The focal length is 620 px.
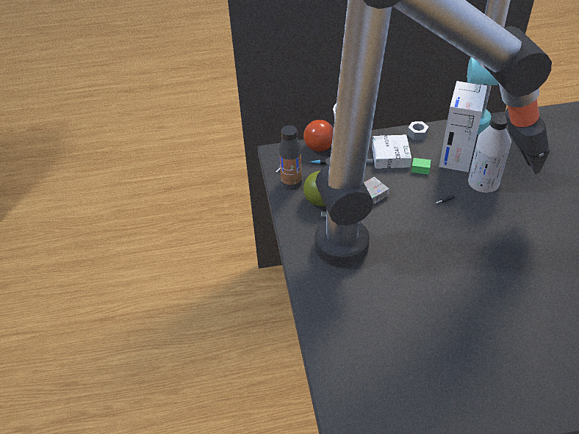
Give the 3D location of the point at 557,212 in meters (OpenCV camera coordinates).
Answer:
(0.511, -0.008, 1.181)

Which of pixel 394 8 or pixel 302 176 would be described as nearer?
pixel 302 176

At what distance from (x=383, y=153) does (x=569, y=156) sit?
15.33 inches

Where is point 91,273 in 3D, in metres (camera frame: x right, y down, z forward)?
(-0.701, 0.200, 2.193)

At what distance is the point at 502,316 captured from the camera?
102.2 cm

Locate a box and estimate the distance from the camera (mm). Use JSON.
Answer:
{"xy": [462, 125], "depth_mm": 1194}

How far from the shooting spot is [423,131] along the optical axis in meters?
1.335

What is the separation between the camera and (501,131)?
113.7 centimetres

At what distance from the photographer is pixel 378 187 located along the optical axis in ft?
3.992

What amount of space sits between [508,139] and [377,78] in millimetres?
407

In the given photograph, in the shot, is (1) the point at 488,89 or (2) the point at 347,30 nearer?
(2) the point at 347,30

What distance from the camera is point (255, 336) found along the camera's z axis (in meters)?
1.985

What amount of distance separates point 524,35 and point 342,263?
47.0 cm

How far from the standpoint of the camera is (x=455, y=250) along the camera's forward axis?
1125 mm

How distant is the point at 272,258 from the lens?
2.153 metres

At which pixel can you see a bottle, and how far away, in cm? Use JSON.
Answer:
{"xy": [490, 156], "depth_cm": 116.0}

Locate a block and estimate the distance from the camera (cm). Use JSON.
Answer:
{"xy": [421, 166], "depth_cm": 125.9}

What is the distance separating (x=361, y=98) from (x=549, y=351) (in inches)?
19.65

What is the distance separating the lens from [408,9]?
0.803 meters
